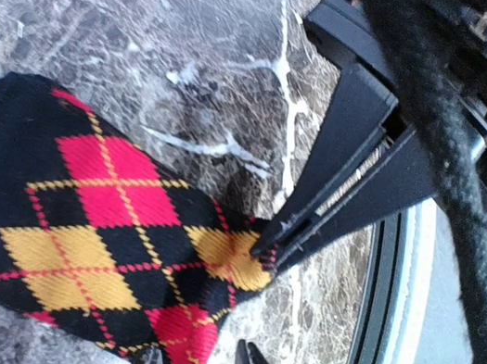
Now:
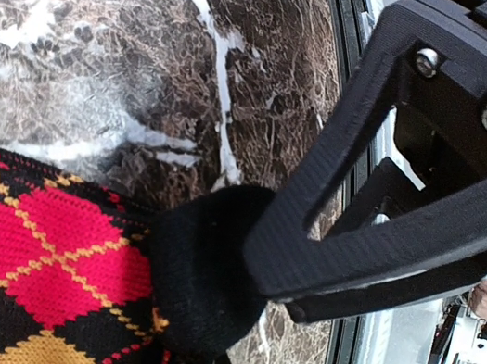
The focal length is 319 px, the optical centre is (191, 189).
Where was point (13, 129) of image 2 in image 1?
[169, 127]
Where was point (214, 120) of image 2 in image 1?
[282, 154]
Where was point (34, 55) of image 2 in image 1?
[186, 91]
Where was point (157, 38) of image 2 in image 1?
[254, 97]
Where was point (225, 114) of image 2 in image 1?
[290, 152]
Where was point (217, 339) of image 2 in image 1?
moved
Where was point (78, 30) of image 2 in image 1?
[210, 83]
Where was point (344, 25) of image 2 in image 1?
hidden
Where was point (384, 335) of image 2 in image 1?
out of view
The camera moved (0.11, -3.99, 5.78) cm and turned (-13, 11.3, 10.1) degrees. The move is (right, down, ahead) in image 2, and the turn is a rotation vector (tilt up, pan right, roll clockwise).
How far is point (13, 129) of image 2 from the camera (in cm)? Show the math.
Match in image 1: (169, 127)
Lens distortion: too large to triangulate
Estimated depth ~ 7.3 cm
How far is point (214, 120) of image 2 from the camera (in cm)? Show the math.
Match in image 1: (282, 154)
Lens distortion: small
Without the rotation = (282, 154) rotated by (13, -11.3, -10.1) degrees = (206, 70)
Shift in y = 70 - 120 = -50 px
Pixels from centre = 70 - 189 = -119 px
Depth = (focal length * move down - pixels from centre * move ahead) / shift = (319 * (-3.99) - (-119) * 5.78) / (-50) = (-1272.81 - (-687.82)) / (-50) = -584.99 / (-50) = 11.7 cm
